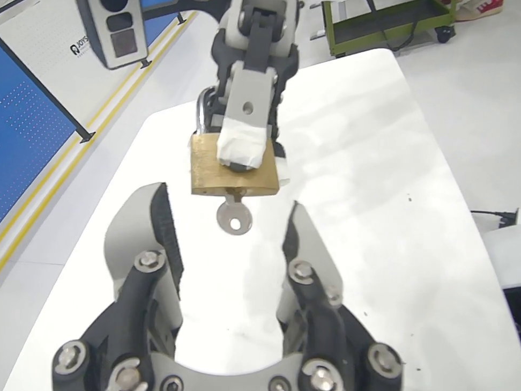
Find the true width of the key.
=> 2.1 centimetres.
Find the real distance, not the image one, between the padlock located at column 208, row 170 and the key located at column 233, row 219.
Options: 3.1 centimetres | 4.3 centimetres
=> 3.1 centimetres
